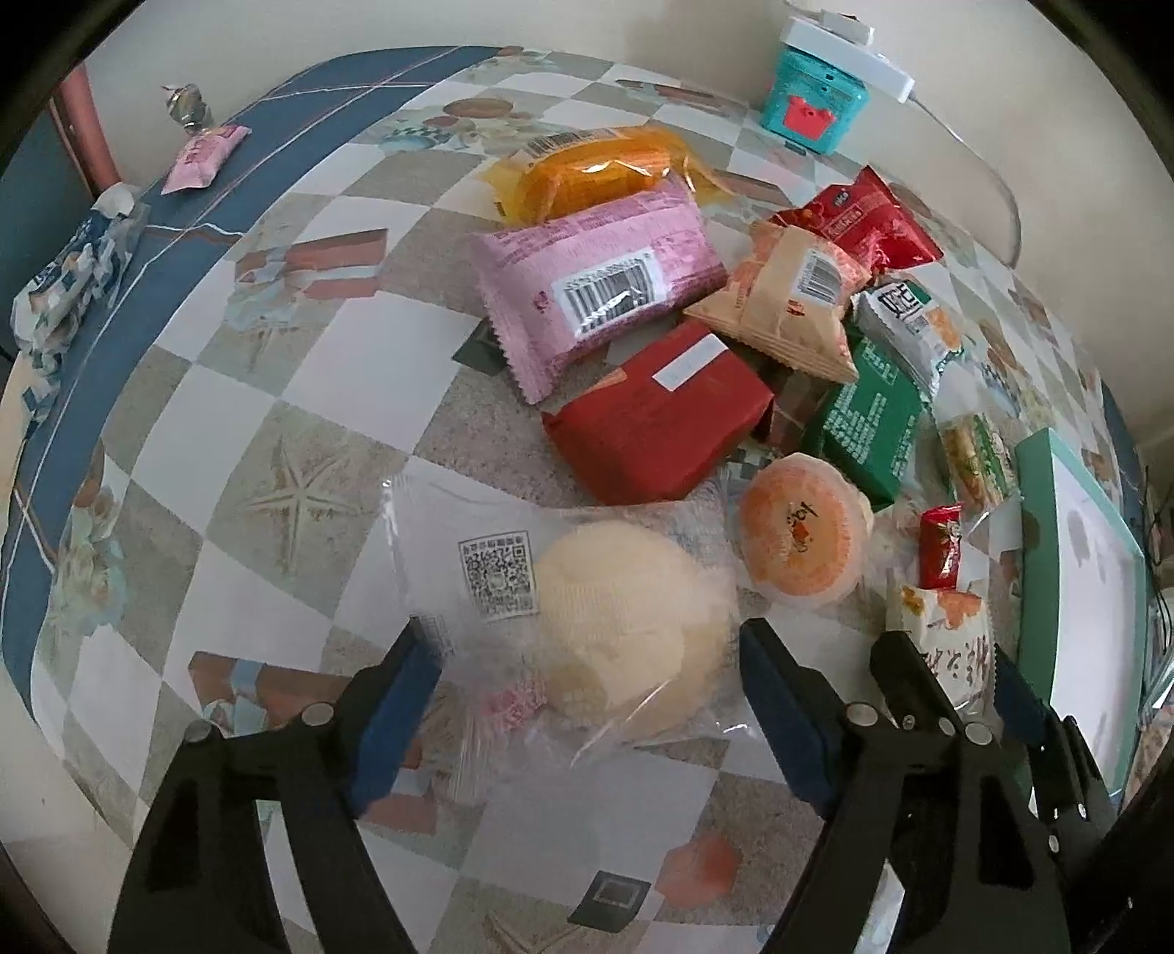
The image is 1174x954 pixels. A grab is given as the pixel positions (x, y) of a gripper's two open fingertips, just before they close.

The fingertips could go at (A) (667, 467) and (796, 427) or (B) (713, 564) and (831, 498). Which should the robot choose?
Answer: B

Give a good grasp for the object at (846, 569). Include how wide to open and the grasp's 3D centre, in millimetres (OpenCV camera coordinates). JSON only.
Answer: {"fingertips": [[750, 459], [829, 615]], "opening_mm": 59, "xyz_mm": [69, 11, 138]}

